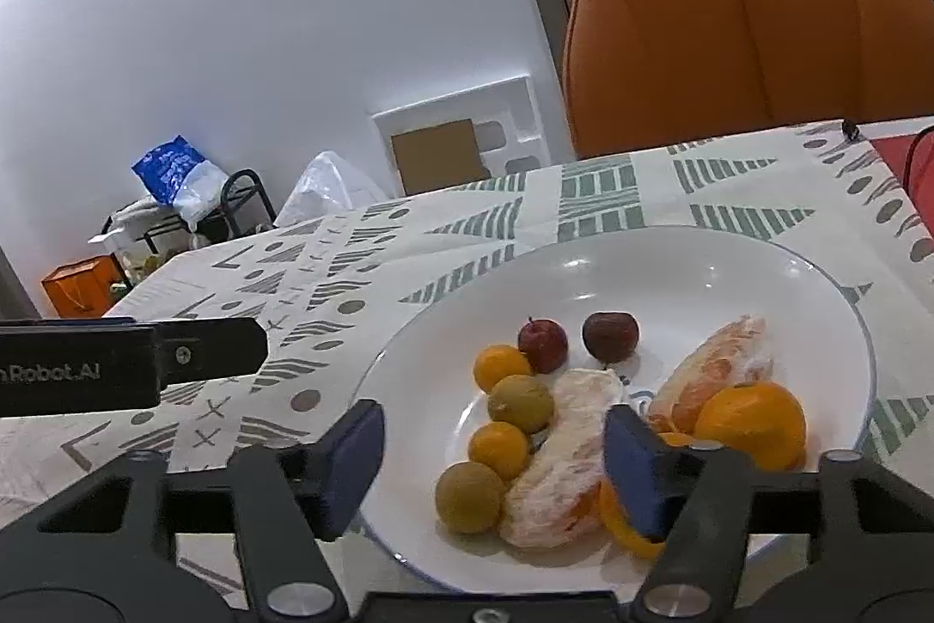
<question>Tell me how wide the brown-green fruit at (470, 491) is.</question>
<answer>2.4cm</answer>
